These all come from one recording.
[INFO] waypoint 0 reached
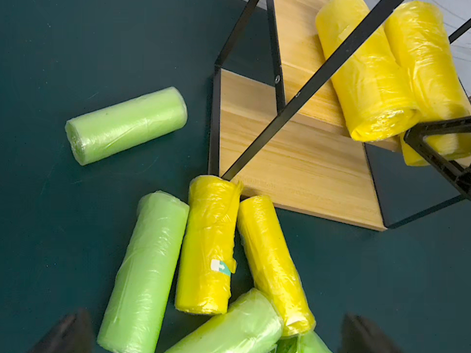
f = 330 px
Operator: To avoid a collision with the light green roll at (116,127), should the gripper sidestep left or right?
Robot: right
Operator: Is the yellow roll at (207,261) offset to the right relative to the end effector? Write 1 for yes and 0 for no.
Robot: 0
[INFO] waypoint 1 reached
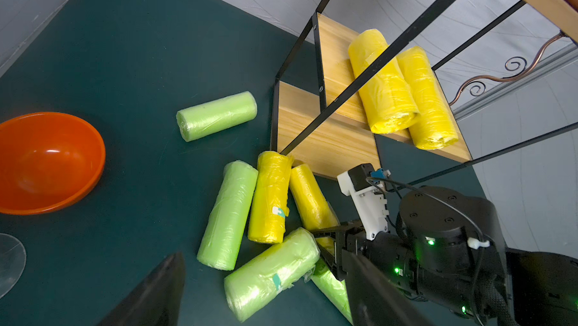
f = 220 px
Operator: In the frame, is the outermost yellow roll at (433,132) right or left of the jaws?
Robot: right
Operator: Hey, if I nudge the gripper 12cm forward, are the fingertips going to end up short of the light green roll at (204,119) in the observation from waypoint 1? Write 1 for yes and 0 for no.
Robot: 1
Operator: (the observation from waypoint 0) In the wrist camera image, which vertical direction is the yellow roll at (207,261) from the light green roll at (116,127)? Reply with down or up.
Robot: down
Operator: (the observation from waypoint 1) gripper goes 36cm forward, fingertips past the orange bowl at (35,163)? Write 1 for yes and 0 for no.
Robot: 1
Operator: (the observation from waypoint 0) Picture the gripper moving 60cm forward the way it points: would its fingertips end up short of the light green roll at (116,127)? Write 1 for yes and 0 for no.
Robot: 0
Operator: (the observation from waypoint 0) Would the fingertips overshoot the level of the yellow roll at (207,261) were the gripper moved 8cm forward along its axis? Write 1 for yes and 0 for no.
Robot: 0
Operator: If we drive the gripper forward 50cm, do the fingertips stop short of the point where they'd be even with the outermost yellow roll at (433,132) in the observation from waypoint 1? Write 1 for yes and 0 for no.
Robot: 0
